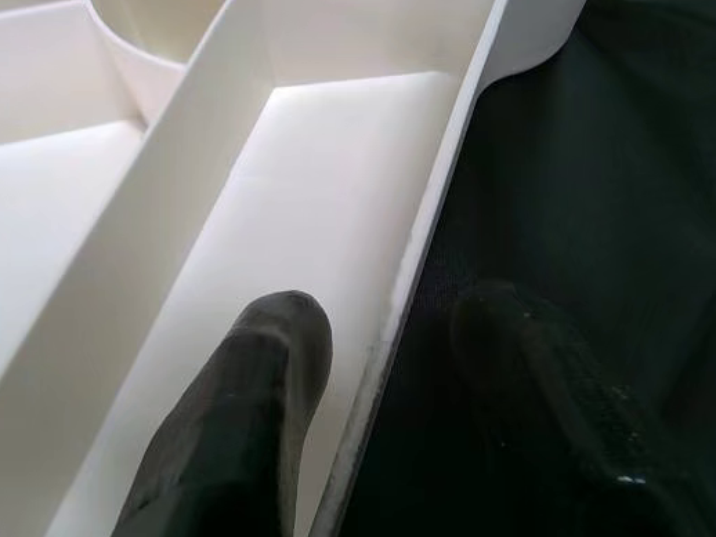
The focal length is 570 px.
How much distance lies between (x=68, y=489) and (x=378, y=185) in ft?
0.332

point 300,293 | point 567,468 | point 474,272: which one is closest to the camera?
point 567,468

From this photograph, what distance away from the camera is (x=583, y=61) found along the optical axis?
0.171 metres

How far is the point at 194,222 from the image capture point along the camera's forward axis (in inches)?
5.75

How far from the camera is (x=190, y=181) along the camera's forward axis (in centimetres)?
14.1

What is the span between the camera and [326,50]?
0.537 ft

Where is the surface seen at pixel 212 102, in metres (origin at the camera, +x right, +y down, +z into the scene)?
(-0.038, -0.043, 0.144)

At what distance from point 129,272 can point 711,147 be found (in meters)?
0.152

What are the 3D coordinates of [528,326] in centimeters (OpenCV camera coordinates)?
(2.3, 0.8, 7.6)

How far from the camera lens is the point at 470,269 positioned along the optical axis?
13.9 cm

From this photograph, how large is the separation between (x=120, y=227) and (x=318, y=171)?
5.8 cm

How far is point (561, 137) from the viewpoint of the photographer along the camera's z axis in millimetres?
157

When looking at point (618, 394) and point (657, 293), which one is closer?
point (618, 394)

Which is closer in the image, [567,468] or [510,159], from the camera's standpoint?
[567,468]

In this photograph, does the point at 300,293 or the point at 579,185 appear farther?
the point at 579,185

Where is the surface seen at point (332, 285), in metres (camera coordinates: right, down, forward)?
(-0.006, 0.004, 0.133)

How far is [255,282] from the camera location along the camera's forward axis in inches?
5.48

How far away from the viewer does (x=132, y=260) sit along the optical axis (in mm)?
123

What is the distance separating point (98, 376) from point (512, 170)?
115mm

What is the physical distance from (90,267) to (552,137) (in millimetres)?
122

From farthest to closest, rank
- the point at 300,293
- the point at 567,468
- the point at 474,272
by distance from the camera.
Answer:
the point at 474,272 → the point at 300,293 → the point at 567,468

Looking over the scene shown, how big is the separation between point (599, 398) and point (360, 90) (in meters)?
0.127

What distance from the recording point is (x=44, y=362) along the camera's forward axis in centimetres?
10.0
